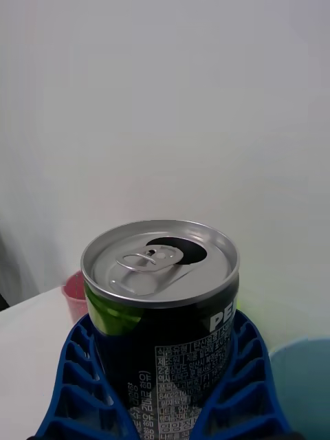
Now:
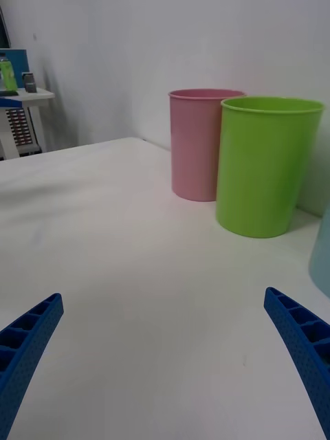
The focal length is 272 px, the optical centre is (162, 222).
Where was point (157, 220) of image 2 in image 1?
out of view
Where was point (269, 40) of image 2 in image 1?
[161, 216]
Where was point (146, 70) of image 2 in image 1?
[63, 224]
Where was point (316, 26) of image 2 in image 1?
[199, 211]
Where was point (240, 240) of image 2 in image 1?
out of view
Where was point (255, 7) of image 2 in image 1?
[140, 186]
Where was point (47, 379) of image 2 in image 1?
out of view
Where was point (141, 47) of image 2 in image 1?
[55, 203]
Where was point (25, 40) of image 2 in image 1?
out of view
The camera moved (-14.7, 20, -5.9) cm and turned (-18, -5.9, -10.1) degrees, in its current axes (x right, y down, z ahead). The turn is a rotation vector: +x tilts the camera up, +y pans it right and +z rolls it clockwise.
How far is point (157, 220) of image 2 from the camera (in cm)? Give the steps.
Match in image 1: out of view, so can't triangulate
Estimated depth ≈ 55.9 cm
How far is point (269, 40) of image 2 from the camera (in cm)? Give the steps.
Match in image 1: (161, 216)
Lens distortion: too large to triangulate
Estimated depth ≈ 52.4 cm
